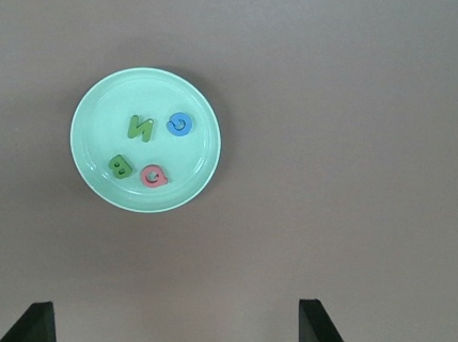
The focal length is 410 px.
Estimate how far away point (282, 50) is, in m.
0.532
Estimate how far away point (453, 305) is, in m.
0.640
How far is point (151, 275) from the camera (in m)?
0.632
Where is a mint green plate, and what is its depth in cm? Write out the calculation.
Position in the image: (148, 93)
Edge pixels: (92, 87), (198, 192)
Size in the image = √((198 - 92)² + (192 - 87)²) = 149 px
True size ≈ 19.7 cm
Depth = focal length · true size / size in the image = 410 · 19.7 / 149 = 54.2 cm
